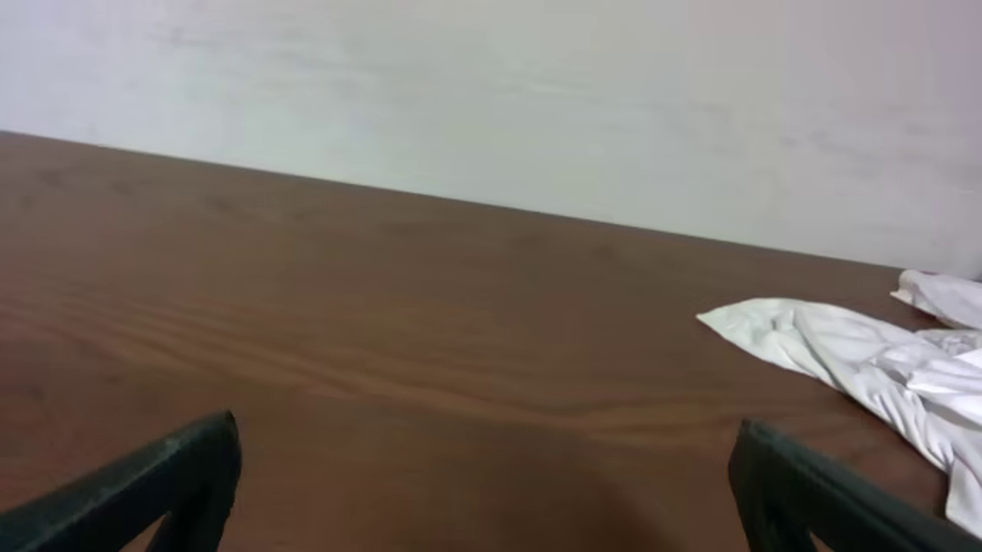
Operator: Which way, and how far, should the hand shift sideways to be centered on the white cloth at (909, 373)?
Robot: right by 31.8 cm
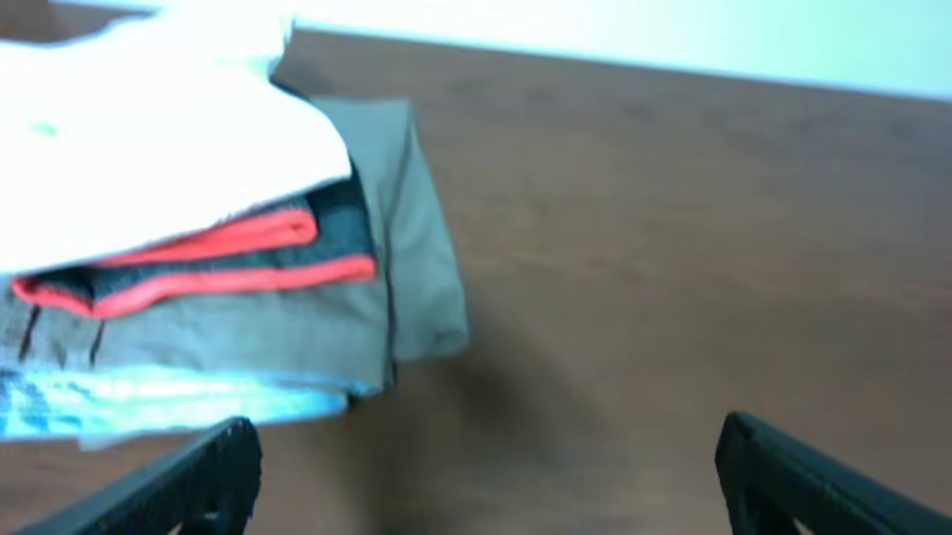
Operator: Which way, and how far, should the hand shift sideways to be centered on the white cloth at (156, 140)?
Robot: left by 18.2 cm
